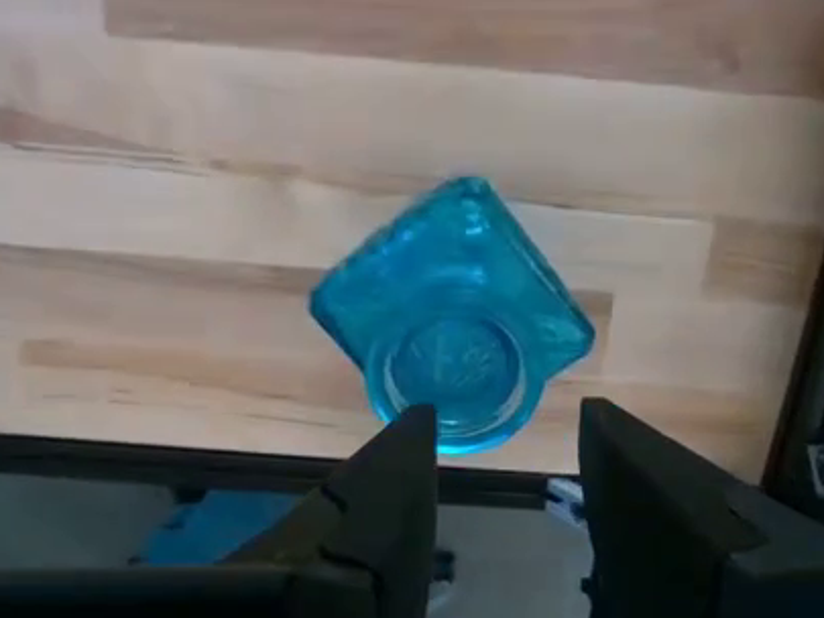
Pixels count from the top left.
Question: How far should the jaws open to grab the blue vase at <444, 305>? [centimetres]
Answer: approx. 6.4 cm

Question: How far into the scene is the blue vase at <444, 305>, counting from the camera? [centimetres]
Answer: approx. 18.1 cm

